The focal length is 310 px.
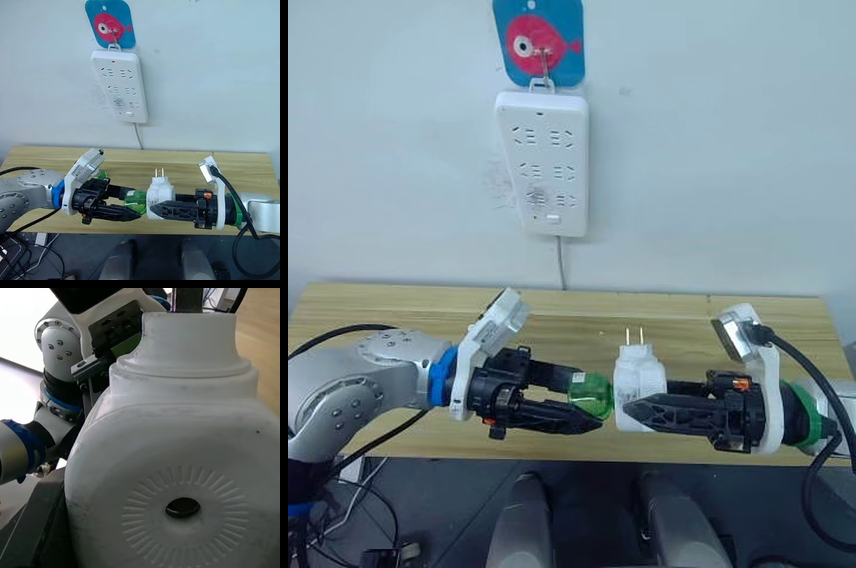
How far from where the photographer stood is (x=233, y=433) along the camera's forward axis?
0.210 feet

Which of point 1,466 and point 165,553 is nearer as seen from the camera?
point 165,553

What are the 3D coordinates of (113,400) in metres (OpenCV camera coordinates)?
(-0.006, -0.006, 0.073)

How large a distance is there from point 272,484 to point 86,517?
42 mm

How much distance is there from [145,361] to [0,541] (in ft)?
0.159

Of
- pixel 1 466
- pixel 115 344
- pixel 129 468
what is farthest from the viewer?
pixel 1 466

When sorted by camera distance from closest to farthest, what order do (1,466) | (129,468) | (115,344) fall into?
1. (129,468)
2. (115,344)
3. (1,466)

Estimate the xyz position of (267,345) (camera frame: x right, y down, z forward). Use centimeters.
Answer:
(19.8, -12.7, 47.9)

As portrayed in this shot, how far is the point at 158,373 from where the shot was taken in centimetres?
6.9

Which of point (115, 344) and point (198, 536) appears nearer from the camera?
point (198, 536)

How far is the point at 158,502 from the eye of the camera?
0.071 metres

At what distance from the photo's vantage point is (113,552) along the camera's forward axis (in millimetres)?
75

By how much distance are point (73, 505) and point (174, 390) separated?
3.5 cm

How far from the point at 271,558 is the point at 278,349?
0.437 m

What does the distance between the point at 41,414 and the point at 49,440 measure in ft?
0.095

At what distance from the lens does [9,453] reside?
0.984 ft

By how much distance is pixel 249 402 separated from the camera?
0.068m

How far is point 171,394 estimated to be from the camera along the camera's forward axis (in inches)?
2.68

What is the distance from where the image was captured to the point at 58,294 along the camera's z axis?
17.1 cm

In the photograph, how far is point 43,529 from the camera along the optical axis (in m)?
0.063

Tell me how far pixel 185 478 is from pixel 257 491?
16 millimetres

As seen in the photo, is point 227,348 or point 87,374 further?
point 87,374

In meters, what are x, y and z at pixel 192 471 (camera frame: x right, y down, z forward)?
(0.011, 0.010, 0.067)
